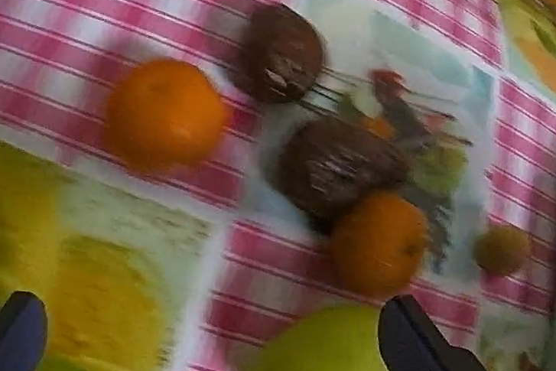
### is a 7 centimeters opening between the fingers too small for the tiny tangerine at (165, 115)? Yes or no?
no

### Which way should someone move the tiny tangerine so it appears centred left-to-right in the photo, with the camera unchanged?
right

